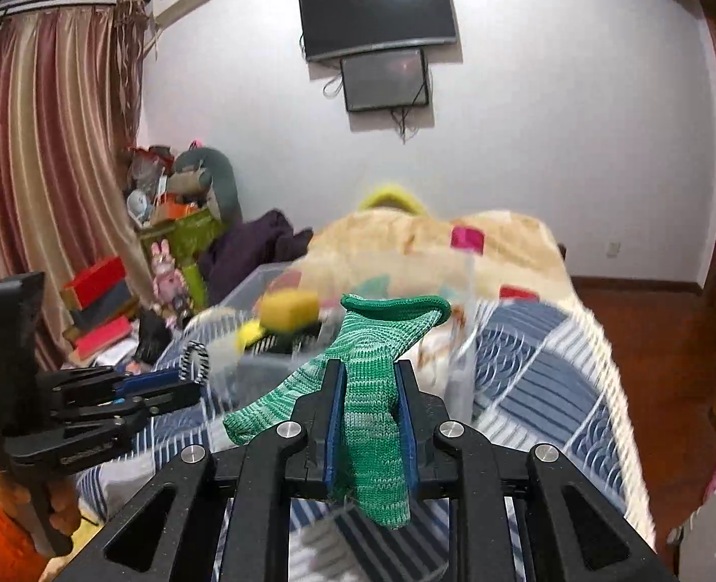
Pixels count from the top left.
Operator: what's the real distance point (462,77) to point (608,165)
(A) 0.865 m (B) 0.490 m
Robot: A
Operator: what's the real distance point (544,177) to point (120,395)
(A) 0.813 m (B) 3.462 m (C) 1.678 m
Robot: C
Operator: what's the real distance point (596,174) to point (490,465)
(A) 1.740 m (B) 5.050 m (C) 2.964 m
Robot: A
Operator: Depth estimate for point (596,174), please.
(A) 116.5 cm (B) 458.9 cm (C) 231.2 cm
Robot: A
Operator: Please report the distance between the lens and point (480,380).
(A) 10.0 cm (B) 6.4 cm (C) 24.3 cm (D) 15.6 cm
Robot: C
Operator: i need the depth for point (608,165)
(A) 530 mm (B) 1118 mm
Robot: B
